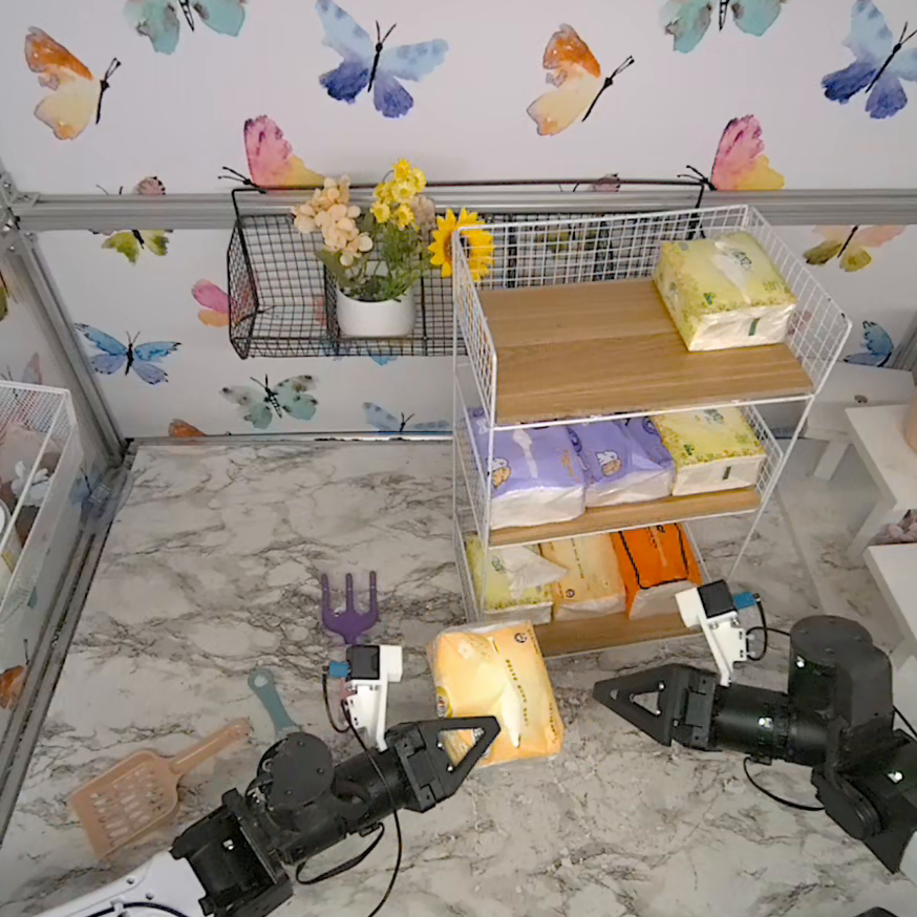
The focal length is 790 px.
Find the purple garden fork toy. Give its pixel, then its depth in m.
(350, 623), 1.029 m
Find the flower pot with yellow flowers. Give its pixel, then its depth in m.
(370, 248), 0.867 m
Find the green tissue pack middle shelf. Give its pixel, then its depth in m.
(723, 450), 0.801 m
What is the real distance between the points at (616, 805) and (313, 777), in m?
0.438
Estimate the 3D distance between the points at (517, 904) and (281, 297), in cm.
77.2
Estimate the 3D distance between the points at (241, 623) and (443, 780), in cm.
46.6
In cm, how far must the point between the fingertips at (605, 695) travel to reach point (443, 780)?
17.1
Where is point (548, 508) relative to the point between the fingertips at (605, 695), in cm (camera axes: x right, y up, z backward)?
-4.5, 17.1, -6.1
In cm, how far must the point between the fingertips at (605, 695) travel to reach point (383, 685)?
20.5
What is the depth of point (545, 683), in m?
0.715
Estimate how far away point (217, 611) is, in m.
1.041
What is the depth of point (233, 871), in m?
0.592
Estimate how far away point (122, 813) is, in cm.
87.0
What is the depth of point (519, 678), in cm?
70.7
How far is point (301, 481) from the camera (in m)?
1.187
